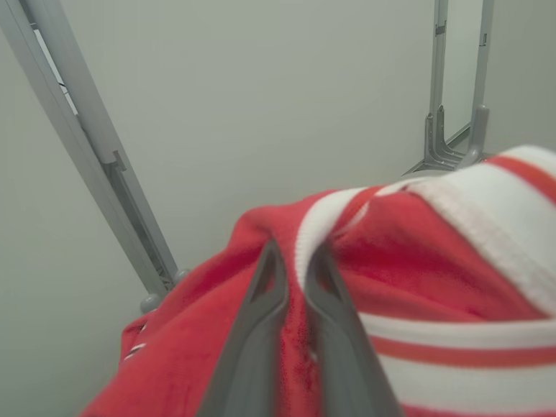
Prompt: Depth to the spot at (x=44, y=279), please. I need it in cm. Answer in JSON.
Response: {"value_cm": 52.1}

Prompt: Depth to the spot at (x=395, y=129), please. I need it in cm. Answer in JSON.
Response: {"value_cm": 103.7}

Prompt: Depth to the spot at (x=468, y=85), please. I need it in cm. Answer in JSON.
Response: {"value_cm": 107.4}

